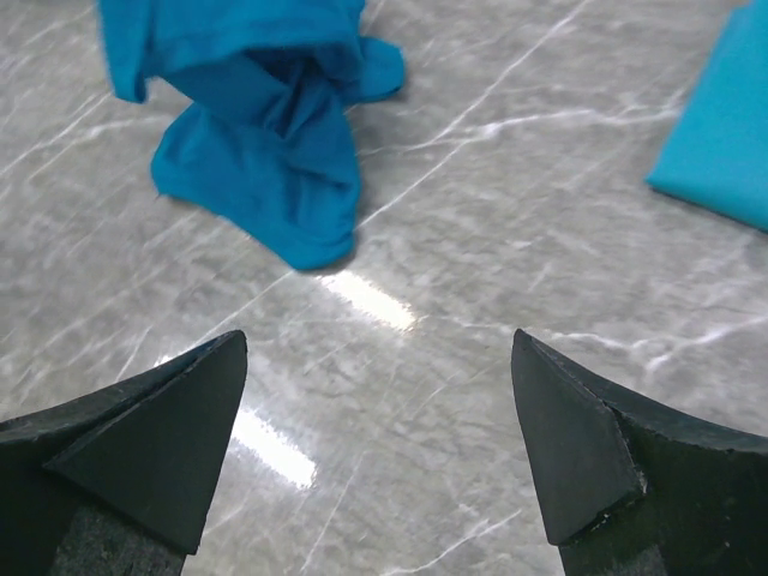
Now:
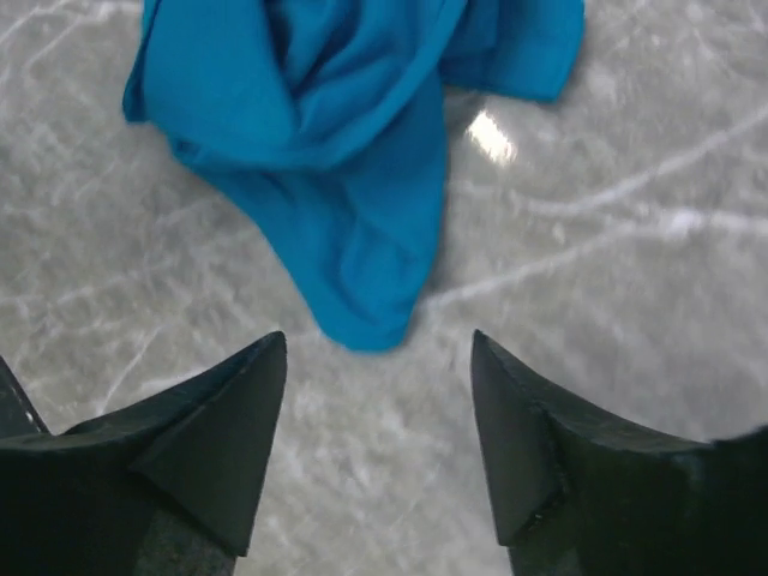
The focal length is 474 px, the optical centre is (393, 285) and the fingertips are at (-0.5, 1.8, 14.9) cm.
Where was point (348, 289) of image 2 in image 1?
[305, 230]
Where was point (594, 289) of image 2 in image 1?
[460, 178]
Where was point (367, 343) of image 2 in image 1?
[328, 260]
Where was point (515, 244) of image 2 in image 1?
[405, 171]
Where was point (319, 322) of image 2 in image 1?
[289, 263]
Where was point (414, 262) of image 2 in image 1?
[348, 187]
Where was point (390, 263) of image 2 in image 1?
[330, 200]
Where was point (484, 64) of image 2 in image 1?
[357, 87]
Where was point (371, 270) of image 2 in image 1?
[319, 212]
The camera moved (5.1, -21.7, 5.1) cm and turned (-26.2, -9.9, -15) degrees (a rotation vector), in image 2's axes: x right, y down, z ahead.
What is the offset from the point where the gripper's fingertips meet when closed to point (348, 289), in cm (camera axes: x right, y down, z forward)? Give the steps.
Match in image 1: (305, 230)
Lens distortion: small
Corrected for the turn = (305, 230) rotated by (26.2, 9.9, 15) degrees = (432, -30)
Shift in y = -30 - 289 = -319 px
Pixels from centre = -30 - 285 = -315 px
Depth = (focal length × move down - pixels from centre × move ahead) / shift = (474 × (-21.7) - (-315) × 5.1) / (-319) = (-10285.8 - (-1606.5)) / (-319) = -8679.3 / (-319) = 27.2 cm
Right of the camera = (x - centre x) × depth / focal length = (348 - 393) × 27.2 / 474 = -2.6 cm
Down from the camera = (y - centre y) × depth / focal length = (289 - 285) × 27.2 / 474 = 0.2 cm
From the fingertips = (right, down, depth) - fingertips = (-2.6, 0.2, 27.2) - (-0.5, 1.8, 14.9) = (-2.1, -1.6, 12.3) cm
Would closing now pinch that exact spot? no
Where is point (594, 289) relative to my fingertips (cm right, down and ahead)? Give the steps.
Match in image 1: (460, 178)
Lens distortion: small
Corrected for the turn = (460, 178) rotated by (26.2, 9.9, 15) degrees = (643, -66)
Shift in y = -66 - 289 = -355 px
Pixels from centre = -66 - 285 = -351 px
Depth = (focal length × move down - pixels from centre × move ahead) / shift = (474 × (-21.7) - (-351) × 5.1) / (-355) = (-10285.8 - (-1790.1)) / (-355) = -8495.7 / (-355) = 23.9 cm
Right of the camera = (x - centre x) × depth / focal length = (594 - 393) × 23.9 / 474 = 10.1 cm
Down from the camera = (y - centre y) × depth / focal length = (289 - 285) × 23.9 / 474 = 0.2 cm
From the fingertips = (right, down, depth) - fingertips = (10.1, 0.2, 23.9) - (-0.5, 1.8, 14.9) = (10.6, -1.6, 9.0) cm
Would closing now pinch that exact spot? no
